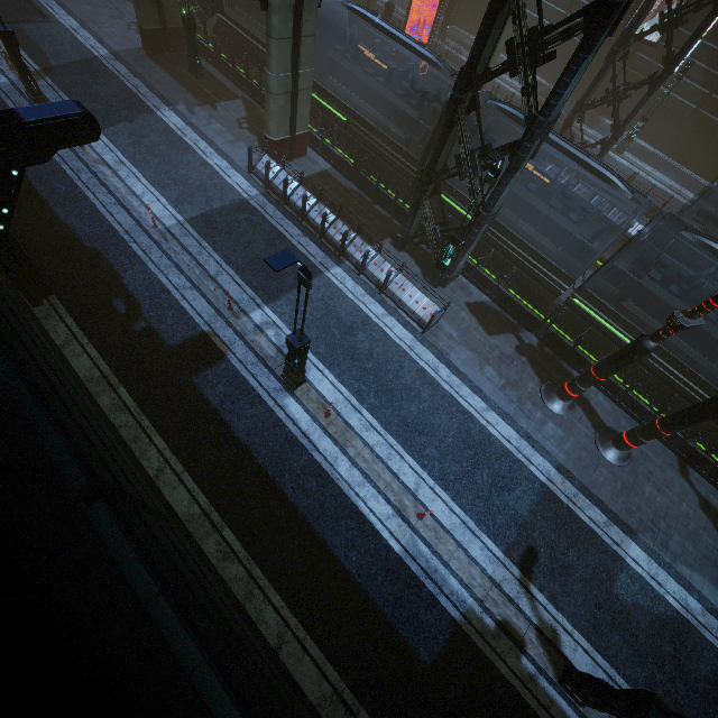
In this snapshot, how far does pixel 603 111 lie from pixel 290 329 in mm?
33727

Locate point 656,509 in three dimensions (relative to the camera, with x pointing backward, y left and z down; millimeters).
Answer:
(-11961, -9924, 5027)

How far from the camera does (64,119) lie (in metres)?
8.31

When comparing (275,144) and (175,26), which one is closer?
(275,144)

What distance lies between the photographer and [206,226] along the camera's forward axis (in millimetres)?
14094

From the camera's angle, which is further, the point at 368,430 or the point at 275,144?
the point at 275,144

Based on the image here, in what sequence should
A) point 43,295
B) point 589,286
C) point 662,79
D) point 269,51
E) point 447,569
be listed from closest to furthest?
point 447,569 → point 43,295 → point 269,51 → point 589,286 → point 662,79

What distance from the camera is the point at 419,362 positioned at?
42.4 ft

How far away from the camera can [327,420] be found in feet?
36.3

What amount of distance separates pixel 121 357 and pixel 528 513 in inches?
519

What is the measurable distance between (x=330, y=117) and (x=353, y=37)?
348 cm

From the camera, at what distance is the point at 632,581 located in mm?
10570

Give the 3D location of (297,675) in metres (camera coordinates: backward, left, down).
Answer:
(-7.95, 1.35, 7.01)

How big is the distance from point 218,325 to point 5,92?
1529 cm

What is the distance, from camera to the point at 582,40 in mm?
8227

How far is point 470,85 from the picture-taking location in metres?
10.4

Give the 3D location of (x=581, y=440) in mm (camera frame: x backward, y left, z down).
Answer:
(-12727, -7894, 2883)

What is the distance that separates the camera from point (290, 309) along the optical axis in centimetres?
1292

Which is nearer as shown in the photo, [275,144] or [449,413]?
[449,413]

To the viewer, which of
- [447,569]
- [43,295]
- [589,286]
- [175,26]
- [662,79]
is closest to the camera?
[447,569]

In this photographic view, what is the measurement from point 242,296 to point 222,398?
3957 mm

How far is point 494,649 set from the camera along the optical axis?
29.5 feet

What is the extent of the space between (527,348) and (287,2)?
15.1 meters
